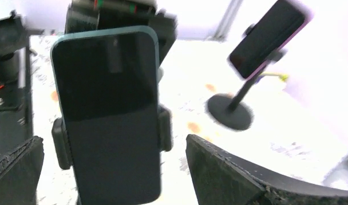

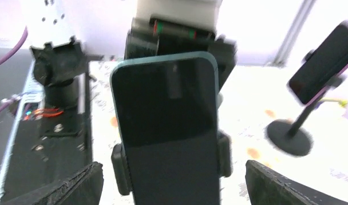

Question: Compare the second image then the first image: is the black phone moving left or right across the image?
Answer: left

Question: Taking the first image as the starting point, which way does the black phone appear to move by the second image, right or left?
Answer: right

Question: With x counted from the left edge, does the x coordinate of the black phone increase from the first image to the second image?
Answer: yes

